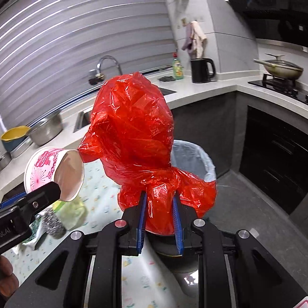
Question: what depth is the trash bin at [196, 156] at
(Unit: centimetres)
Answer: Estimated at 42.4 centimetres.

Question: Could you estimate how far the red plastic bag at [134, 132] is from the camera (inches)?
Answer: 4.0 inches.

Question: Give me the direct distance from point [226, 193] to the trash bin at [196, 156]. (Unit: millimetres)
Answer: About 827 millimetres.

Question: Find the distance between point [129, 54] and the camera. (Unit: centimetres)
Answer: Its depth is about 96.5 centimetres.

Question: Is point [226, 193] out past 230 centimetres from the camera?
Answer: No.

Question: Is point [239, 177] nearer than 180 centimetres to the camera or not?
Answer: Yes.

